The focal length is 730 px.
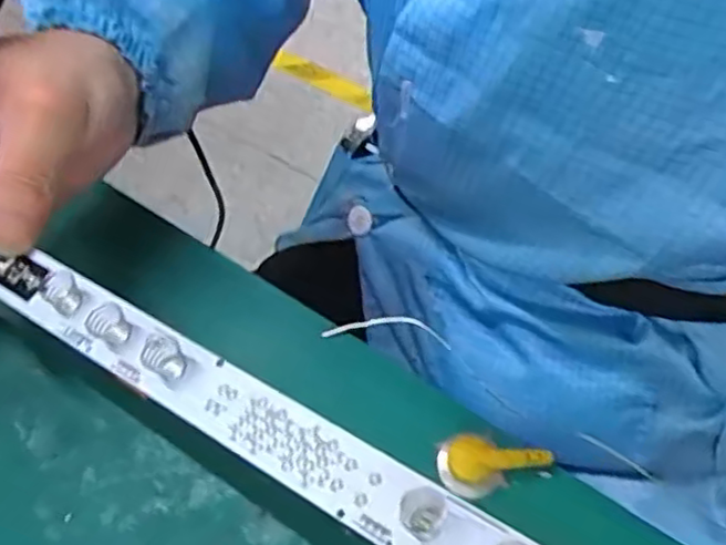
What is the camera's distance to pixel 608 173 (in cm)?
28.9

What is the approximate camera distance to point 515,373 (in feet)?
1.385

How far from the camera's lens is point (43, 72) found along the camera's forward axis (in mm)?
277

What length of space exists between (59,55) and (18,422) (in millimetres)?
145

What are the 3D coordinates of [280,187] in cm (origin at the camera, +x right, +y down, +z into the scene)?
(-15.1, -15.4, 136.6)

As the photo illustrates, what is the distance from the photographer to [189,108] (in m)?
0.343

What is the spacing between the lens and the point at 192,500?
10.82 inches

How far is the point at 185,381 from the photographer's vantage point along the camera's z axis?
220mm

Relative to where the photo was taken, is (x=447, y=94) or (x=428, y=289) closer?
(x=447, y=94)

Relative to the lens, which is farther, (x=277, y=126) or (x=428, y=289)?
(x=277, y=126)

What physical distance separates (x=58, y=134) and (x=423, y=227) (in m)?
0.248

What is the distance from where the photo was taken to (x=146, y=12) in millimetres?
311

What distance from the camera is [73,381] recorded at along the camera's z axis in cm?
31.1

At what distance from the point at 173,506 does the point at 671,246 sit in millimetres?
221

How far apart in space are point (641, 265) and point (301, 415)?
180mm

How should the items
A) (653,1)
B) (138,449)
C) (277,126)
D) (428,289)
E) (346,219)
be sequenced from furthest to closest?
(277,126), (346,219), (428,289), (138,449), (653,1)

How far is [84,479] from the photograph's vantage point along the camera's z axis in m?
0.281

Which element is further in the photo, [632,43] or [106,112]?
[106,112]

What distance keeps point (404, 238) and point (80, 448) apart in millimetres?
251

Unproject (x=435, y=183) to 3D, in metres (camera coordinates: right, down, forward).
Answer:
(0.037, -0.045, 0.376)

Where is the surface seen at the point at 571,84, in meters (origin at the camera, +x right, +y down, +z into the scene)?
(0.074, -0.066, 0.264)

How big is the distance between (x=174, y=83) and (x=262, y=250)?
0.991 m

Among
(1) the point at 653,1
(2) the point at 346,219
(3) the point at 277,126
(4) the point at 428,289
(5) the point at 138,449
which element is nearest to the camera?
(1) the point at 653,1
